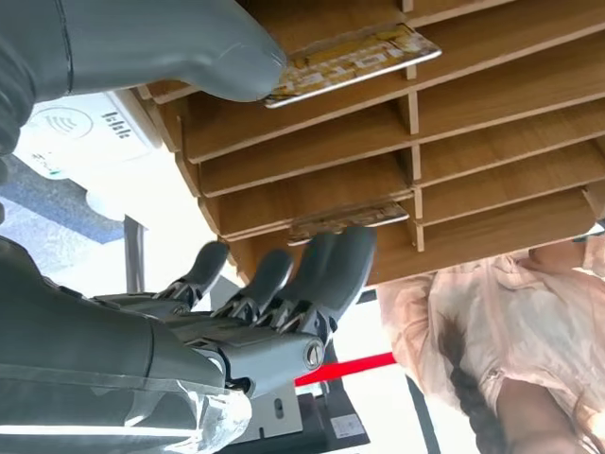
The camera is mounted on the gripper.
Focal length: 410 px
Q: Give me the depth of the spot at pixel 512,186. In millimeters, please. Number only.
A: 211
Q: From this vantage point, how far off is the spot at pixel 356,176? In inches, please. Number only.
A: 7.8
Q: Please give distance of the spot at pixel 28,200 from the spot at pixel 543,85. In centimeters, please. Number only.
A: 195.2
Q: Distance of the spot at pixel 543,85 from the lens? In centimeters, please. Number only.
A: 17.7
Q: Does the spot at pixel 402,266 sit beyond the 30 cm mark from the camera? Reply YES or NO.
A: NO
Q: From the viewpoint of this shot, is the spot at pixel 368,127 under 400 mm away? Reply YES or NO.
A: YES
